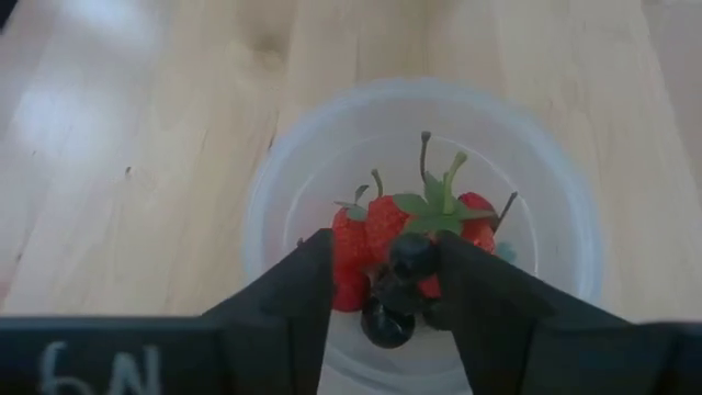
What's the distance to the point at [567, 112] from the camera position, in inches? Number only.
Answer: 8.1
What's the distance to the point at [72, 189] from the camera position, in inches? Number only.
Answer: 8.4
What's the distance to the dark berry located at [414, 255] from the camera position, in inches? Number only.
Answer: 3.9
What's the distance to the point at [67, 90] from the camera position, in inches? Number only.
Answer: 9.6
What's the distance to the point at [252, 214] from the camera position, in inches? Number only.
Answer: 4.6
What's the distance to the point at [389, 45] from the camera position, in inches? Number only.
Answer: 9.2
